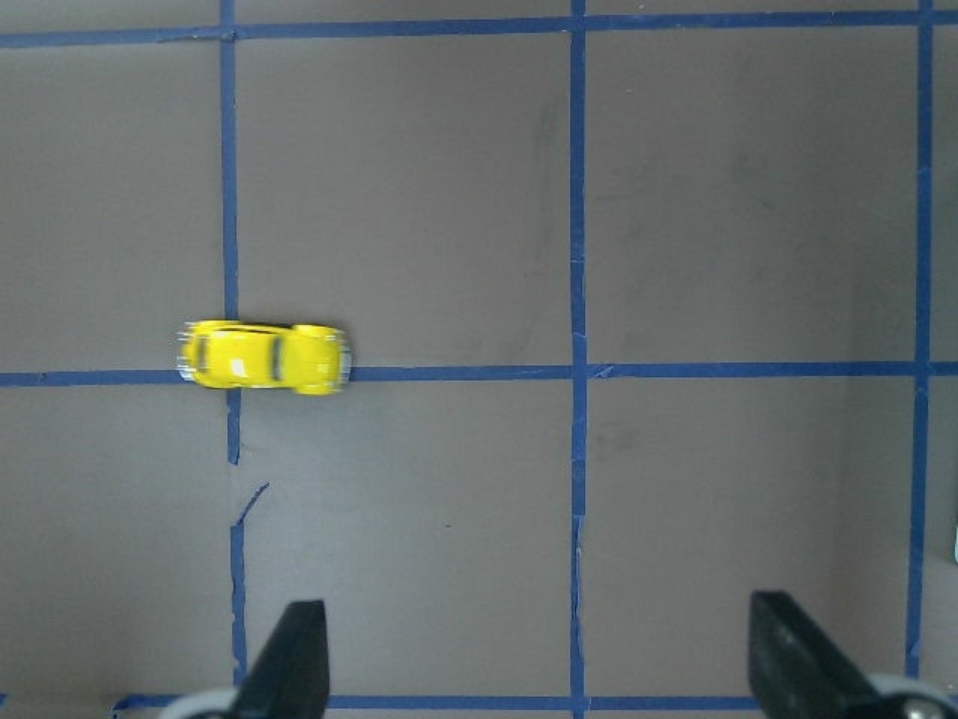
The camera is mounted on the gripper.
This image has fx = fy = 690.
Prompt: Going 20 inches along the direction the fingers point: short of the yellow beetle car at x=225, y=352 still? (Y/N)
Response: N

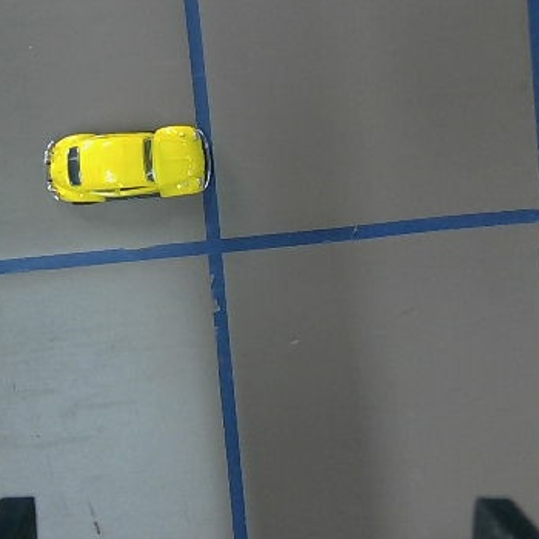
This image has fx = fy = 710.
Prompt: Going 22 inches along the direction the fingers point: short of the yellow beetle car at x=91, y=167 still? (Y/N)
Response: N

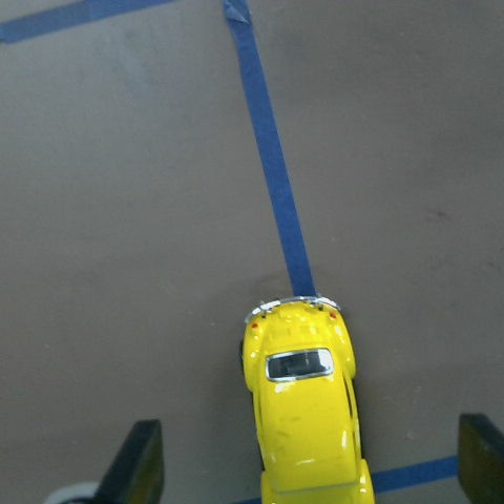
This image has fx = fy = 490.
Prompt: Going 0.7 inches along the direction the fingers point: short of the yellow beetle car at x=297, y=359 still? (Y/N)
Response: Y

